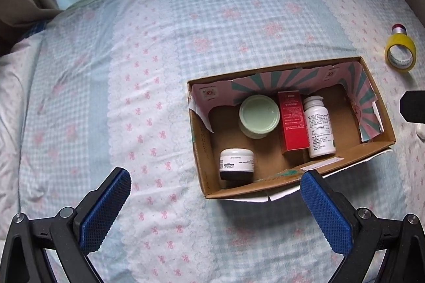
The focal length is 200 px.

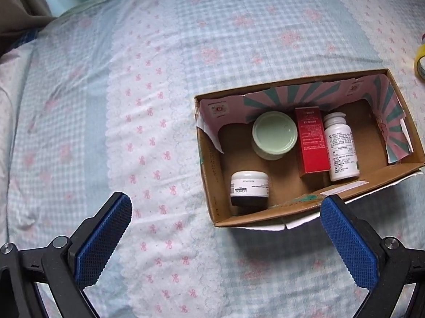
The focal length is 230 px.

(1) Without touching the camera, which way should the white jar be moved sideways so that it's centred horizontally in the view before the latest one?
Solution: left
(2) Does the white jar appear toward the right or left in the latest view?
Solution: right
